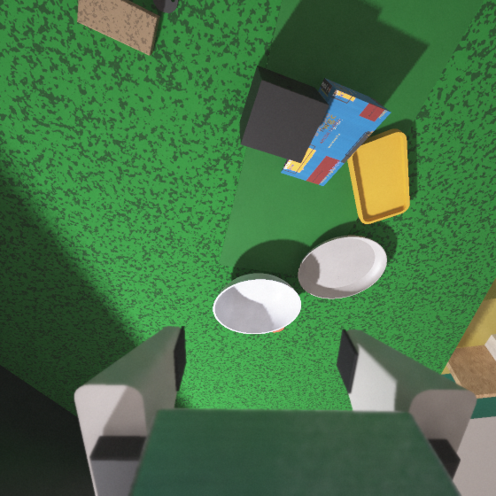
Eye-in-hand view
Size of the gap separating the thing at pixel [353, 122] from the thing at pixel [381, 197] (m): 0.004m
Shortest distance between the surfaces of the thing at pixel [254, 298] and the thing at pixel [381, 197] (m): 0.158m
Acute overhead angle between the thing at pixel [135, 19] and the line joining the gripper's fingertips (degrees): 22°
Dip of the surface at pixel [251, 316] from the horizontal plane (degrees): 49°
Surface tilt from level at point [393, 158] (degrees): 0°
